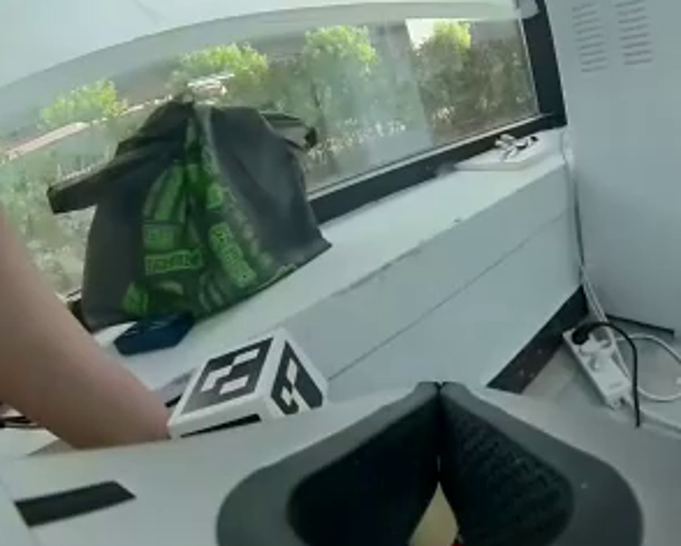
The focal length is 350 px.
### How far does the camera sit from the long white ledge @ x=411, y=232? If something is missing from the image, reply none.
approximately 19.2 inches

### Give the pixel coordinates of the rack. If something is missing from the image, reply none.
none

